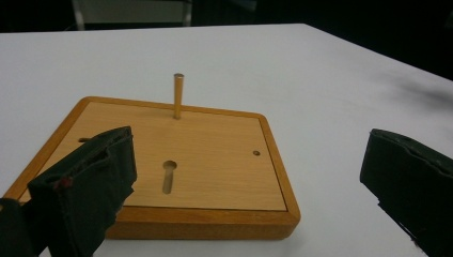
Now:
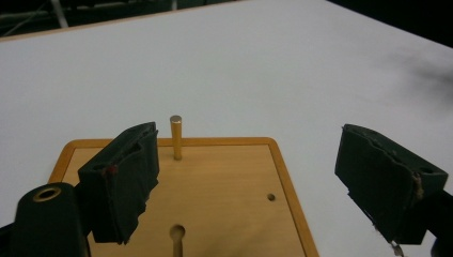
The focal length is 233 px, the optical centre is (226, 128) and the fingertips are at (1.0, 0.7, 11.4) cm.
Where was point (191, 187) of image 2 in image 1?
[186, 138]
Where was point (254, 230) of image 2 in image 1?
[238, 173]
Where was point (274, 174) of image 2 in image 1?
[261, 138]
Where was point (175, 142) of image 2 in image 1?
[176, 106]
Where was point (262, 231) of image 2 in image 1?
[245, 174]
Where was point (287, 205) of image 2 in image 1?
[270, 159]
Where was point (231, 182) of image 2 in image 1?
[222, 139]
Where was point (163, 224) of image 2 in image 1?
[159, 159]
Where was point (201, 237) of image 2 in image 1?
[190, 171]
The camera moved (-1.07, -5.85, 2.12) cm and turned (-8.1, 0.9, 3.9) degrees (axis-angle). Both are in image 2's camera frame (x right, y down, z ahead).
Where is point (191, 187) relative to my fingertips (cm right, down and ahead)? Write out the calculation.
Same point in image 1: (186, 138)
Lens distortion: small
With the camera's turn undone = (186, 138) rotated by (8.1, -0.9, -3.9) degrees = (182, 108)
Parallax in y = 108 − 187 = -79 px
Pixels from centre = 108 − 128 = -20 px
Depth = (focal length × move down − pixels from centre × move ahead) / parallax = (233 × (-5.85) − (-20) × 2.12) / (-79) = (-1363.05 − (-42.4)) / (-79) = -1320.65 / (-79) = 16.7 cm
Right of the camera = (x − centre x) × depth / focal length = (191 − 226) × 16.7 / 233 = -2.5 cm
Down from the camera = (y − centre y) × depth / focal length = (187 − 128) × 16.7 / 233 = 4.2 cm
Offset = (right, down, depth) − fingertips = (-2.5, 4.2, 16.7) − (1.0, 0.7, 11.4) = (-3.5, 3.5, 5.3) cm
Would closing now pinch that exact spot? no
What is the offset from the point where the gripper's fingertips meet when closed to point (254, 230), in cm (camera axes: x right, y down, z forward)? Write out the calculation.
Same point in image 1: (238, 173)
Lens distortion: small
With the camera's turn undone = (238, 173) rotated by (8.1, -0.9, -3.9) degrees = (236, 139)
Parallax in y = 139 − 230 = -91 px
Pixels from centre = 139 − 128 = 11 px
Depth = (focal length × move down − pixels from centre × move ahead) / parallax = (233 × (-5.85) − 11 × 2.12) / (-91) = (-1363.05 − 23.32) / (-91) = -1386.37 / (-91) = 15.2 cm
Right of the camera = (x − centre x) × depth / focal length = (254 − 226) × 15.2 / 233 = 1.8 cm
Down from the camera = (y − centre y) × depth / focal length = (230 − 128) × 15.2 / 233 = 6.7 cm
Offset = (right, down, depth) − fingertips = (1.8, 6.7, 15.2) − (1.0, 0.7, 11.4) = (0.8, 6.0, 3.8) cm
Would closing now pinch that exact spot? no
